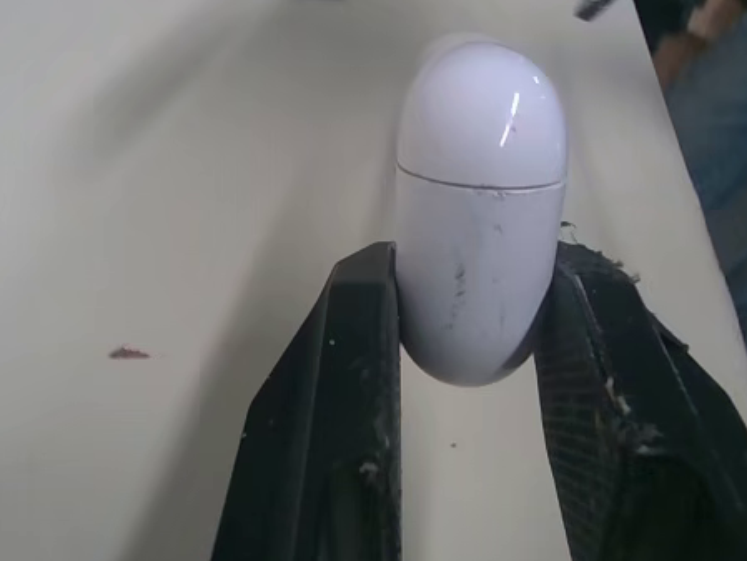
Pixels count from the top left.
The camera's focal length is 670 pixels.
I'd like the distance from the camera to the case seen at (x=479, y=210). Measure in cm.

The camera is 7.3 cm from the case seen at (x=479, y=210).

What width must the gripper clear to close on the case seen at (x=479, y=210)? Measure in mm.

roughly 20 mm

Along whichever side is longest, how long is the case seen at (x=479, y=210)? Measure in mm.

42 mm.

